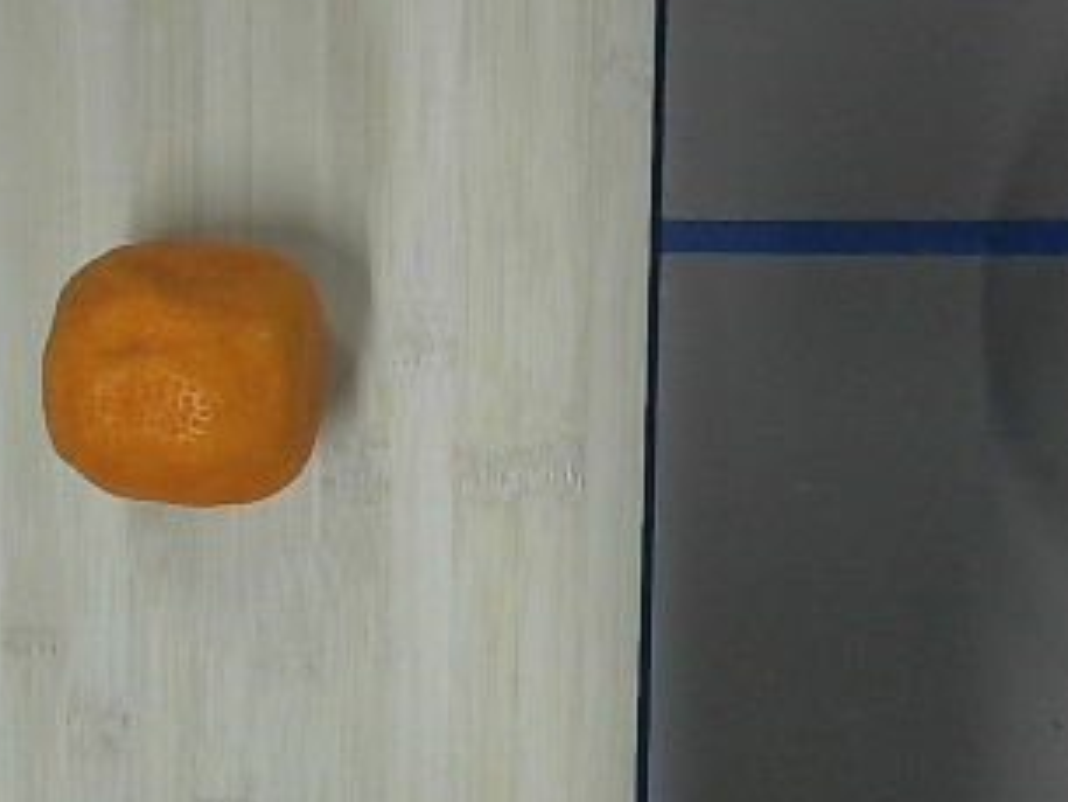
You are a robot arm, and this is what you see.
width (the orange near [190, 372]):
74 mm
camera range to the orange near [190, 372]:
410 mm
